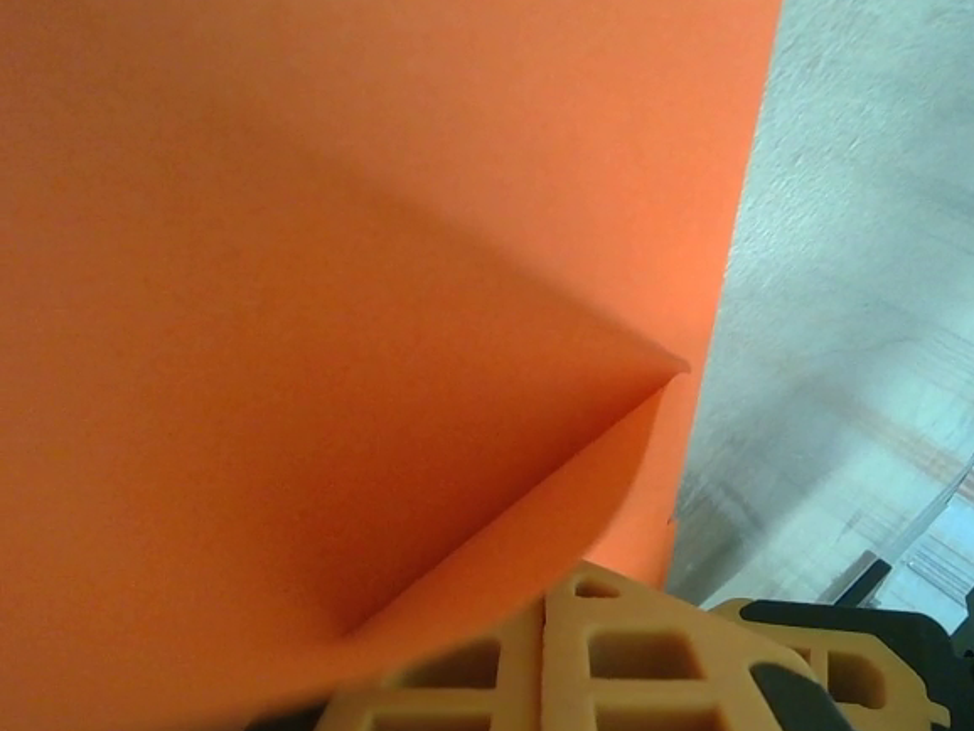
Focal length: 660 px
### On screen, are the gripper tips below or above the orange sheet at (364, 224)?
below

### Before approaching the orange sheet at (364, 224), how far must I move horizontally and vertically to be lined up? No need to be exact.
left: 0.01 m and up: 0.06 m

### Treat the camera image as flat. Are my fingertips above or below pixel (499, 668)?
above

